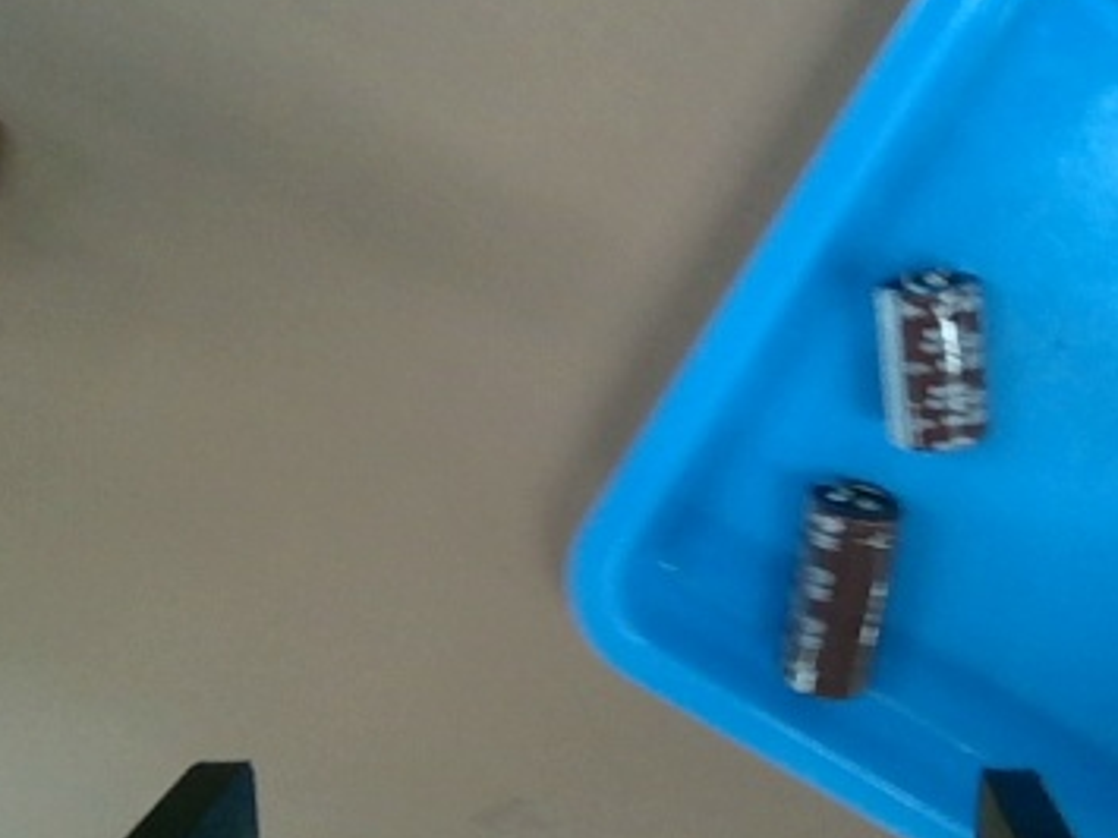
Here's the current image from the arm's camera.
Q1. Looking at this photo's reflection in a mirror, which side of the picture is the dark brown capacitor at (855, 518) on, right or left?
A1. Left

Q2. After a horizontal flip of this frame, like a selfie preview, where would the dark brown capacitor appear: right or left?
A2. Left

